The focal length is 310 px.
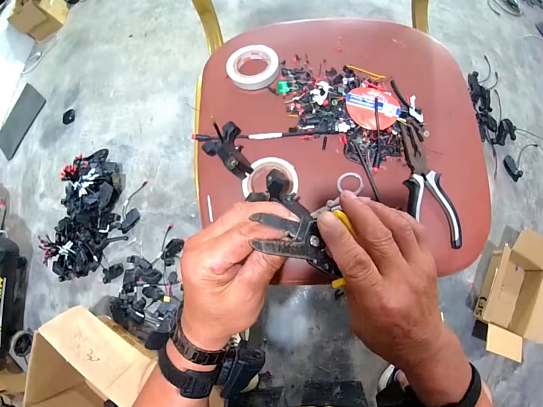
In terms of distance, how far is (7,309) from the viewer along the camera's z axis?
2.635 feet

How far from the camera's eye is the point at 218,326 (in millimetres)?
230

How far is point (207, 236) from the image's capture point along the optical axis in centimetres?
23.4

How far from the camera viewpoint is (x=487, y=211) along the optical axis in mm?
334

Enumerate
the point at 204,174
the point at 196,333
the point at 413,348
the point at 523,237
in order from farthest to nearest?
1. the point at 523,237
2. the point at 204,174
3. the point at 196,333
4. the point at 413,348

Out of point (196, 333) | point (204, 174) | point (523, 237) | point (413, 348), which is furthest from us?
point (523, 237)

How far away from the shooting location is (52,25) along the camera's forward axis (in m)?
1.12

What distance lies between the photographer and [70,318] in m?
0.63

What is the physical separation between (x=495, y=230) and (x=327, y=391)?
65.1 centimetres

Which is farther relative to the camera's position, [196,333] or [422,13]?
[422,13]

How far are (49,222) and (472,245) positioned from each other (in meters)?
1.23

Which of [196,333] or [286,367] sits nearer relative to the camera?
[196,333]

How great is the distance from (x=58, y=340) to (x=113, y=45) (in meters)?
1.11

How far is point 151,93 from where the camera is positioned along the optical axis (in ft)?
3.16

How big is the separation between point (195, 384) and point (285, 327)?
55.7 centimetres

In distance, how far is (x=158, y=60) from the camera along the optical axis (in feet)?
3.23

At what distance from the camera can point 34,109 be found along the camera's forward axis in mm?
1061

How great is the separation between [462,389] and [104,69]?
136.4cm

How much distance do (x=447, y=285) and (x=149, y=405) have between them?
784mm

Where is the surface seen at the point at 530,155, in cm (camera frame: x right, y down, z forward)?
(84.0, -19.1, 74.2)

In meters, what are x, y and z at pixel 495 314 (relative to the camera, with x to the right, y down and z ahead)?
(0.662, 0.293, 0.694)

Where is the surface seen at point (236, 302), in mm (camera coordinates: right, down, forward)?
(-25, 73, 221)
